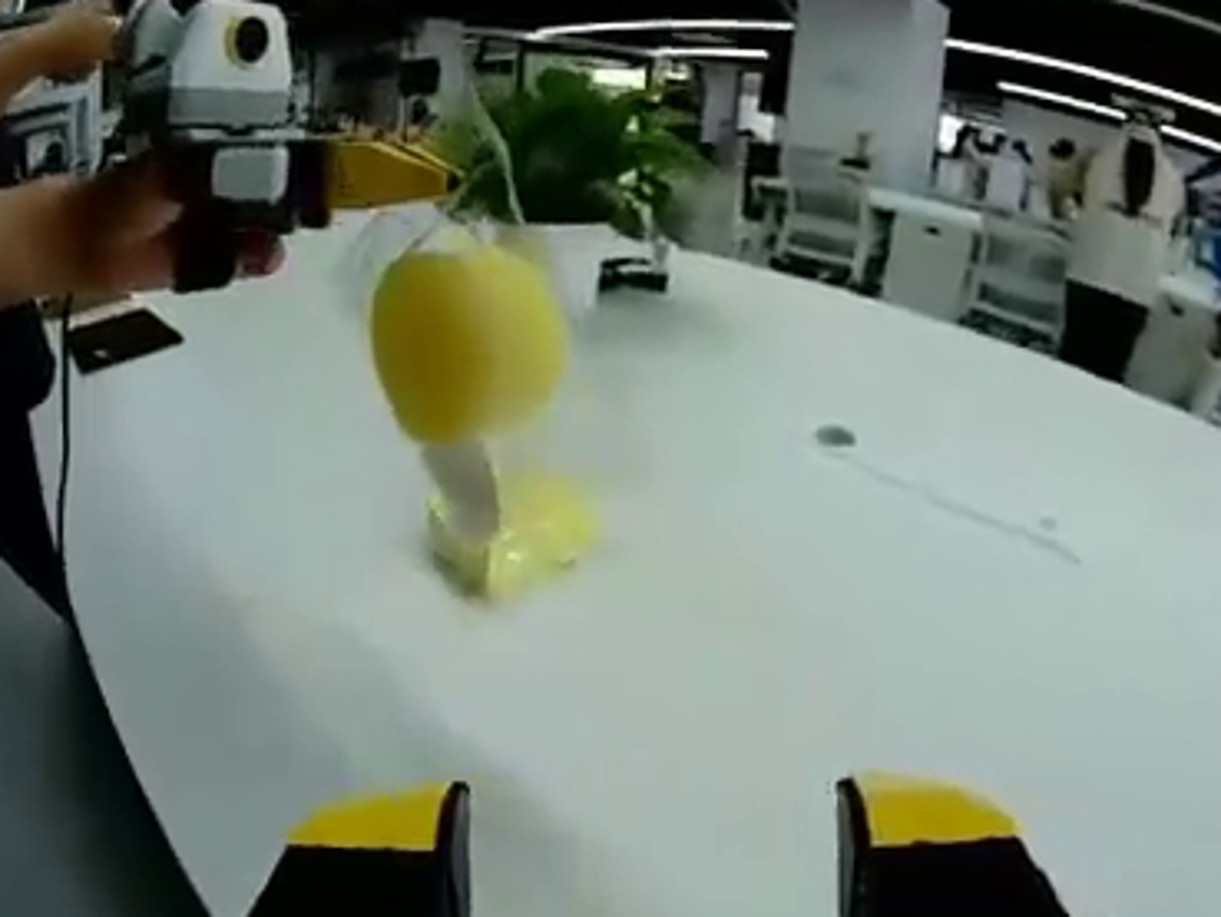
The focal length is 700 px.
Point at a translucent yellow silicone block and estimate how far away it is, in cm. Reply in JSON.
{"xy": [547, 514], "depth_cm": 41.7}
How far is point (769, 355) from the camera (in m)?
0.826
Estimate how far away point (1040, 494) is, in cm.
56.7
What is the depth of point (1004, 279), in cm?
282.0
